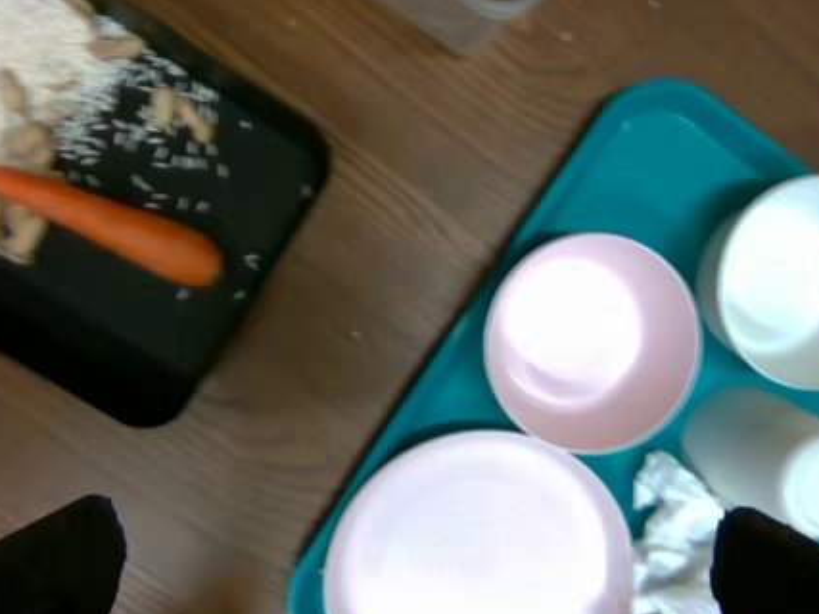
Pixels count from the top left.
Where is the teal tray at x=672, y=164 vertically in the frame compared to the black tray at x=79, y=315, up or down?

up

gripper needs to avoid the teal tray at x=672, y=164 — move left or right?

left

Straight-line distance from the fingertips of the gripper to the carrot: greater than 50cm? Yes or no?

no

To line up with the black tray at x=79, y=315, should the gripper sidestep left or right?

left

